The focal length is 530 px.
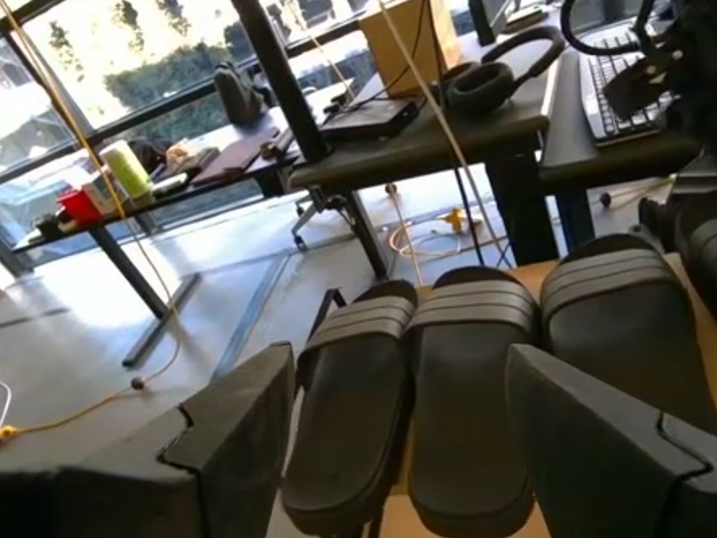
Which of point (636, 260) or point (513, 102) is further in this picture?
point (513, 102)

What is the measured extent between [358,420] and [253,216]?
137.10 inches

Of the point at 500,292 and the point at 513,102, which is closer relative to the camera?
the point at 500,292

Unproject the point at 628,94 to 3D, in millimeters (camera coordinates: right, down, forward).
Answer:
(196, -126, 379)

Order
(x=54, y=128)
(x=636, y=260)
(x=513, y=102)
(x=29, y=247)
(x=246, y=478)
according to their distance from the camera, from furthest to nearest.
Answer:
(x=54, y=128) → (x=29, y=247) → (x=513, y=102) → (x=636, y=260) → (x=246, y=478)

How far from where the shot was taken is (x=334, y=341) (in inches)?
16.14

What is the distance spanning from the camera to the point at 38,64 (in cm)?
343.0

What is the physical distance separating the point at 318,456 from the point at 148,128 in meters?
3.841

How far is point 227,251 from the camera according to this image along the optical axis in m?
3.428

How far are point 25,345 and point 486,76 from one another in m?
3.671

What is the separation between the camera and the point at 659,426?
0.069m

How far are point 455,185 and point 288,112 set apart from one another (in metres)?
1.984

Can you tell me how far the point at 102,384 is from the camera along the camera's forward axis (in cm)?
267.0

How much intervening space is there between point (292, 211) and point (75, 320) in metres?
1.629

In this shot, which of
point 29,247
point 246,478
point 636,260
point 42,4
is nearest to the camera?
point 246,478

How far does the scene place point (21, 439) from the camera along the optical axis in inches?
100.00

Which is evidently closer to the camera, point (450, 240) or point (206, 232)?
point (450, 240)

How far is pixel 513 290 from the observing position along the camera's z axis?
15.76 inches

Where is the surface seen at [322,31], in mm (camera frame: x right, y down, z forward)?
(-208, -1390, 3074)

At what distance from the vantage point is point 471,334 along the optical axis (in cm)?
36.8

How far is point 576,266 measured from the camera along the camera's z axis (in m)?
0.397

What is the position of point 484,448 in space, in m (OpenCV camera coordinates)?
(0.076, 0.108, 0.316)

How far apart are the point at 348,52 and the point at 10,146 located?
2782 millimetres
